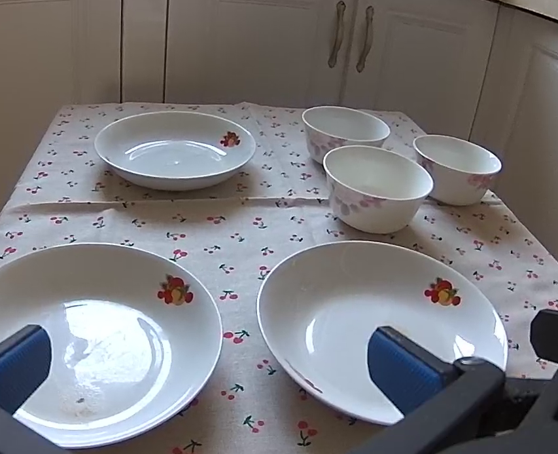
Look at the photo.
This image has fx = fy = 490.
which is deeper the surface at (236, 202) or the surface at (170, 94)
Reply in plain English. Of the surface at (236, 202) and the surface at (170, 94), the one with the larger depth is the surface at (170, 94).
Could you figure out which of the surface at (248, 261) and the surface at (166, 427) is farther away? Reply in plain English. Comparing the surface at (248, 261) with the surface at (166, 427), the object at greater depth is the surface at (248, 261).
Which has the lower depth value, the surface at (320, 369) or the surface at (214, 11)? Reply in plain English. Between the surface at (320, 369) and the surface at (214, 11), the lens is nearest to the surface at (320, 369).
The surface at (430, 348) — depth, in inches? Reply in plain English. The distance from the camera to the surface at (430, 348) is 13.5 inches.
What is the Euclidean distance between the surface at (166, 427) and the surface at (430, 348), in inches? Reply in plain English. A straight line from the surface at (166, 427) to the surface at (430, 348) would be 7.7 inches long.
